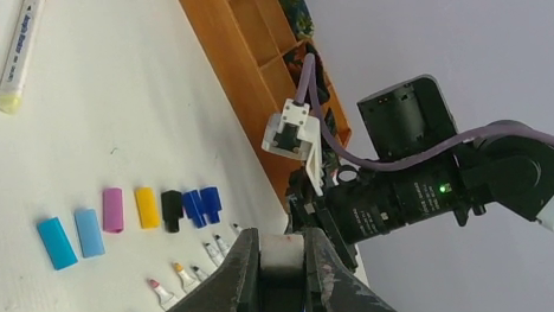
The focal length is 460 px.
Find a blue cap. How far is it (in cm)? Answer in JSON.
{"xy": [210, 196], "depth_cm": 42.3}
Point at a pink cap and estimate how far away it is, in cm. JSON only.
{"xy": [113, 220], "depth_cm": 31.6}
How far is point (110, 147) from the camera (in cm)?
34.2
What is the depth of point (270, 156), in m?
0.547
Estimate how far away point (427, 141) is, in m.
0.385
